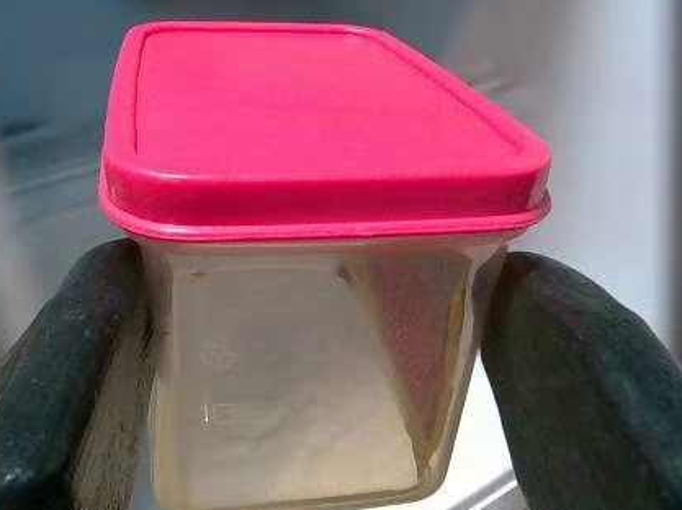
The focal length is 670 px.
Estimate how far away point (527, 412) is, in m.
0.086
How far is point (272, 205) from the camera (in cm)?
8.0
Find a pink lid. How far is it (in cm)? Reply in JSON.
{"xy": [252, 131], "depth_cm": 9.3}
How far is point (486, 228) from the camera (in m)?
0.085
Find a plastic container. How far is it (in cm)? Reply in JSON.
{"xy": [324, 196], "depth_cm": 8.0}
